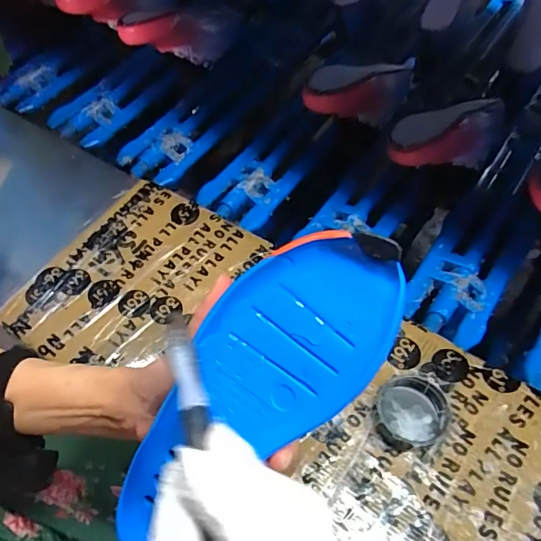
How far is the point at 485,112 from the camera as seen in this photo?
24.40 inches

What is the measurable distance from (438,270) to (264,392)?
0.35 metres

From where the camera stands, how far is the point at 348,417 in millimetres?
403

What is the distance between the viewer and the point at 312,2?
0.88 m

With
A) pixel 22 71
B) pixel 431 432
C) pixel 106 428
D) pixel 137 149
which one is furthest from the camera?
pixel 22 71

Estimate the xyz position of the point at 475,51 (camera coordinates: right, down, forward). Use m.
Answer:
(0.314, -0.334, 0.800)

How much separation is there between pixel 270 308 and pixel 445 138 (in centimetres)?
34.6

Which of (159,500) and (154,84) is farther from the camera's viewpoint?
(154,84)

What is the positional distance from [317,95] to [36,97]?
466 mm

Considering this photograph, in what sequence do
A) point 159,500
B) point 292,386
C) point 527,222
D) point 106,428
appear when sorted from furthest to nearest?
point 527,222
point 106,428
point 292,386
point 159,500

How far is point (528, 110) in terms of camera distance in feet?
2.32

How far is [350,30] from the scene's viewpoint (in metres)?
0.78

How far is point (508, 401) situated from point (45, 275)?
1.573ft

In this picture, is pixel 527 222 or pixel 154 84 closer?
pixel 527 222

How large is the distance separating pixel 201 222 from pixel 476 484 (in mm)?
376

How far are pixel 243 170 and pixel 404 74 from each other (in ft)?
0.84

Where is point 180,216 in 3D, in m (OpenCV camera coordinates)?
(-0.107, -0.061, 0.536)

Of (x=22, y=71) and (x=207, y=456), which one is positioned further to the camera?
(x=22, y=71)

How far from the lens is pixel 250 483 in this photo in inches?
7.67

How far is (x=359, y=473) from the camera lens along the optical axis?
37.7cm

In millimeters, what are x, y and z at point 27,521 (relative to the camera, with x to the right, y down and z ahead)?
(-216, 222, 360)

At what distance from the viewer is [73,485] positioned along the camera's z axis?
0.42 metres

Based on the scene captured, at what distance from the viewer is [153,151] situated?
0.64 metres
